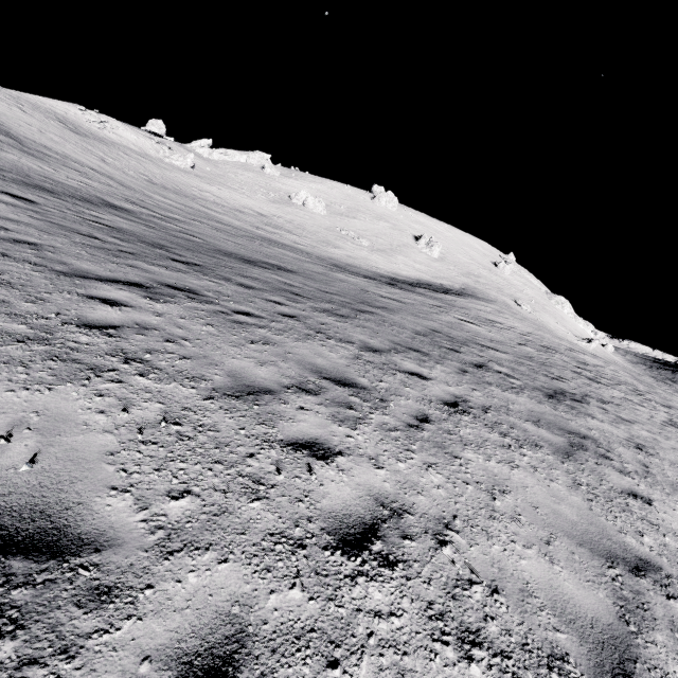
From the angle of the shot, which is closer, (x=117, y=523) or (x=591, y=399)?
(x=117, y=523)

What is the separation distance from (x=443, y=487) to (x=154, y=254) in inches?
367

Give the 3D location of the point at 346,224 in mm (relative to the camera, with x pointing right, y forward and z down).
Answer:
(1455, 62062, -21043)

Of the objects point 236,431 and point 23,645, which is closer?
point 23,645

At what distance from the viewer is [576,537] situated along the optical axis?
3967 mm

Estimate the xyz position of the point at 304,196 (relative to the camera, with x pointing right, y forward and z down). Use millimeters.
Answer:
(-6256, 61594, -25889)

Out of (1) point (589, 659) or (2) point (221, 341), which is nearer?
(1) point (589, 659)

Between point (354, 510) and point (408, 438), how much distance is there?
175cm

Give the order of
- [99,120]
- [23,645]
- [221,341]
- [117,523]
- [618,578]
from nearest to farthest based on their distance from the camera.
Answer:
[23,645] → [117,523] → [618,578] → [221,341] → [99,120]

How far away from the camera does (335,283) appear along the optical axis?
16.8 m

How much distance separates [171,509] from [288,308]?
659cm

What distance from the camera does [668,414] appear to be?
15234 millimetres

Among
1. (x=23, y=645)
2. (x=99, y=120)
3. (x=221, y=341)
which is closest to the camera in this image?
(x=23, y=645)

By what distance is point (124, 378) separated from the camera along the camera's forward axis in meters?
3.60

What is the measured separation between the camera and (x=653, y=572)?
3896 millimetres

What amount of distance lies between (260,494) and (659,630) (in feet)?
12.7

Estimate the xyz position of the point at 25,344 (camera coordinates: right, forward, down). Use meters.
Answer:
(-3.29, 3.56, 0.06)

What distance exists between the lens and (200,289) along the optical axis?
7652 millimetres

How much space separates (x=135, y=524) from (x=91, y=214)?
1359cm

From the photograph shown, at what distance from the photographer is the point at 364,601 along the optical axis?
93.3 inches

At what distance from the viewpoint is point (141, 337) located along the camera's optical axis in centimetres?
457

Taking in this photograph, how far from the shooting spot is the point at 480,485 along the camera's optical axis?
4.21m

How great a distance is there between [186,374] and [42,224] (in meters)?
7.79
